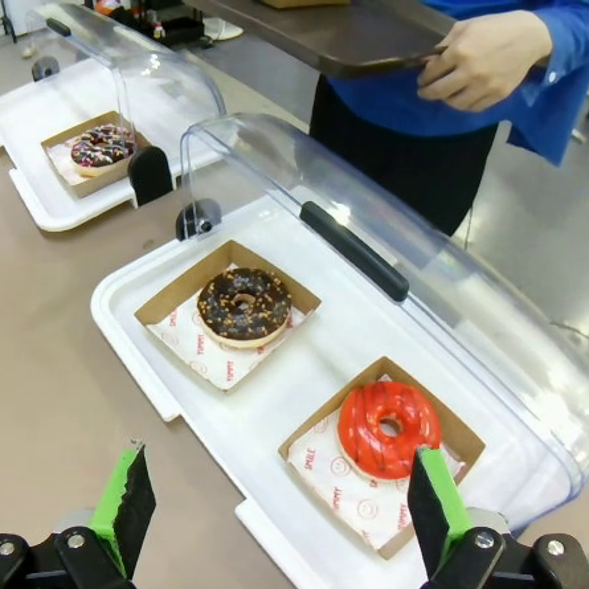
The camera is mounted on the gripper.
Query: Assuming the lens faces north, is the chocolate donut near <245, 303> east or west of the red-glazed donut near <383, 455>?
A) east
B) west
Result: B)
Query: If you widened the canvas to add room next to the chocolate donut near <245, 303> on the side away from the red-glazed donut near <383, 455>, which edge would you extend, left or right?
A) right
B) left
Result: B)
